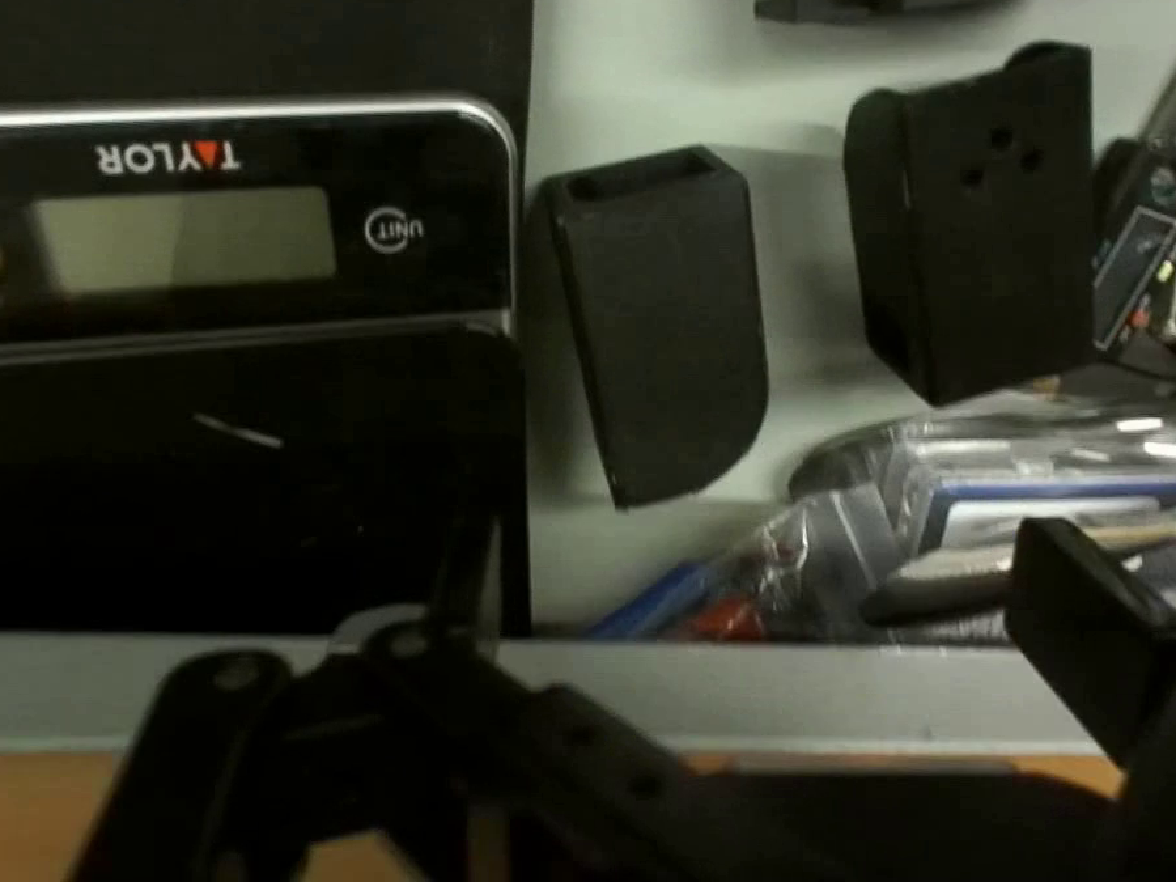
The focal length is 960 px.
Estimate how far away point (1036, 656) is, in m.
0.151
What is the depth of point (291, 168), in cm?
21.0
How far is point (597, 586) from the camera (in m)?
0.315
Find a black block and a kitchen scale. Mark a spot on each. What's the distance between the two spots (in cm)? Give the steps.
Black block: at (971, 227), depth ≈ 22.7 cm
Kitchen scale: at (181, 227), depth ≈ 21.3 cm
Offset across the image ≈ 18.1 cm
Depth offset = 22.7 - 21.3 = 1.4 cm
Straight-line distance = √(offset across the image² + depth offset²) = √(18.1² + 1.4²) = 18.2 cm
